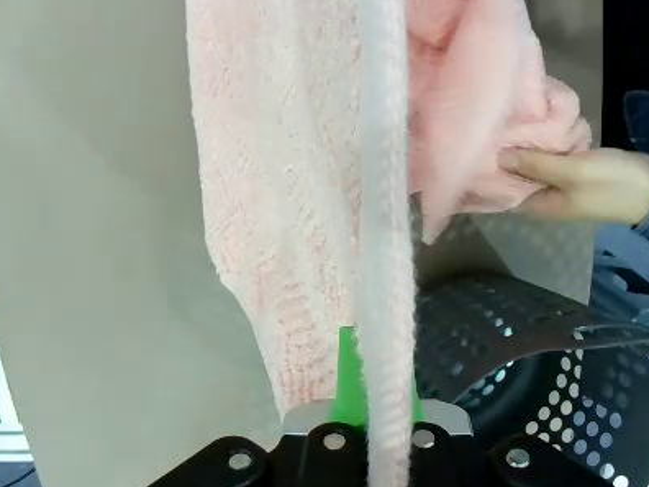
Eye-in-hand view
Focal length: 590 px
Guess how far pixel (84, 441) is from the lens. Measure in mm. Answer in a sentence. The camera is 531 mm from pixel (84, 441).
Say whether pixel (181, 94) is located less than 1000 mm from the camera that shot this. yes
Tell me the distance from the viewpoint to pixel (500, 163). Measure in mm. Tell me briefly. Roughly 429 mm from the viewpoint.
